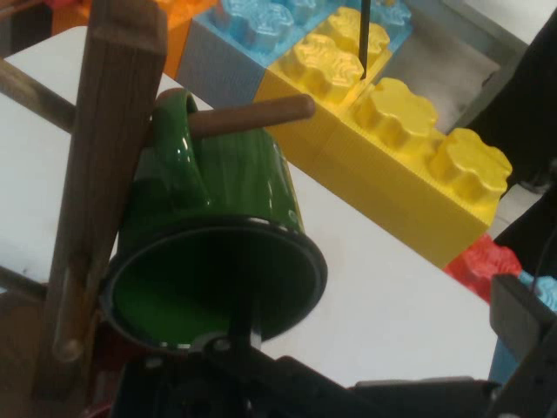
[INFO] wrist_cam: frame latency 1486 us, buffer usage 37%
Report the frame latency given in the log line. The frame latency is 1486 us.
nearer the camera? the green mug located at (217, 252) or pixel (122, 239)
Tell me briefly. Pixel (122, 239) is the nearer one.
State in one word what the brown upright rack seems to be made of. Wood
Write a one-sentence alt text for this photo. A green mug hangs on a wooden peg rack above a white surface bordered by large colorful toy-style bricks.
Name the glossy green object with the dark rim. An enamel-style mug
I'm wondering how far the peg located at (252, 115) is from the green mug located at (217, 252). Tell me briefly. About 89 millimetres, straight-line.
